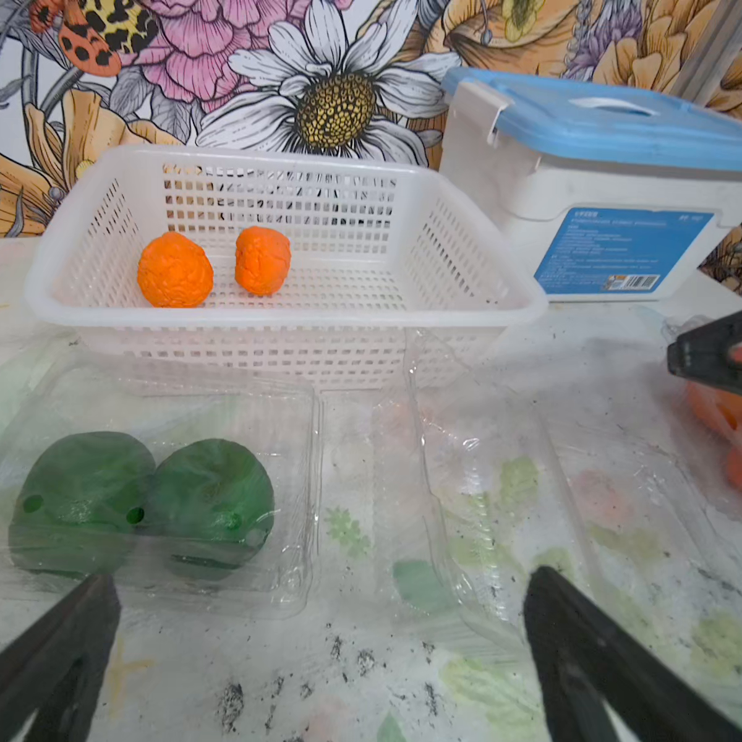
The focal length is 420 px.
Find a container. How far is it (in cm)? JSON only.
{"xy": [614, 179], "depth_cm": 38.6}
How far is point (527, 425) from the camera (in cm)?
34.8
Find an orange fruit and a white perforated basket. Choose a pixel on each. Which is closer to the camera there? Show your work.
Orange fruit: pixel (173, 264), depth ≈ 36.2 cm
White perforated basket: pixel (399, 258), depth ≈ 49.6 cm
Compare the depths: 36.2 < 49.6
Closer: orange fruit
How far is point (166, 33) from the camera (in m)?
0.424
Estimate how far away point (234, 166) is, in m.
0.430
